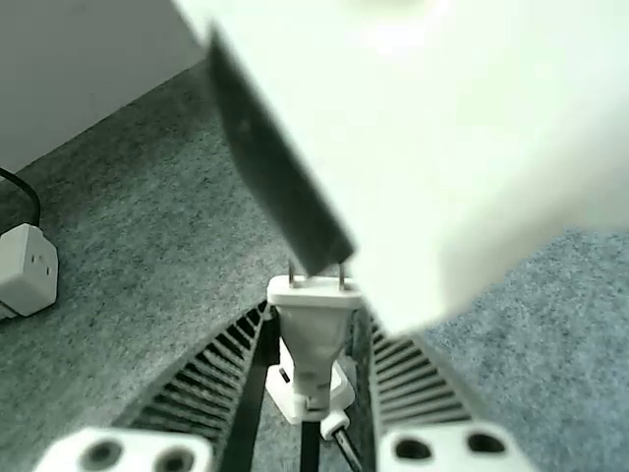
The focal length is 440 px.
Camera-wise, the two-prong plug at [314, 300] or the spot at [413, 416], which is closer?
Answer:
That's the spot at [413, 416].
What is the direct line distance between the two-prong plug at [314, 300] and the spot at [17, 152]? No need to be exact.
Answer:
That's roughly 36 cm.
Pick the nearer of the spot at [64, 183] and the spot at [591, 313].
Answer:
It's the spot at [591, 313].
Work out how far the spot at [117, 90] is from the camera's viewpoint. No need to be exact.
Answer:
It's 41 cm away.
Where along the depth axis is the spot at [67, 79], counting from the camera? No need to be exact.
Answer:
That's 37 cm.
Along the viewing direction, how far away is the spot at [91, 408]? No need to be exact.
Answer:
Maybe 21 cm.
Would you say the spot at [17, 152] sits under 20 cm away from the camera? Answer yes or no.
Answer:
no
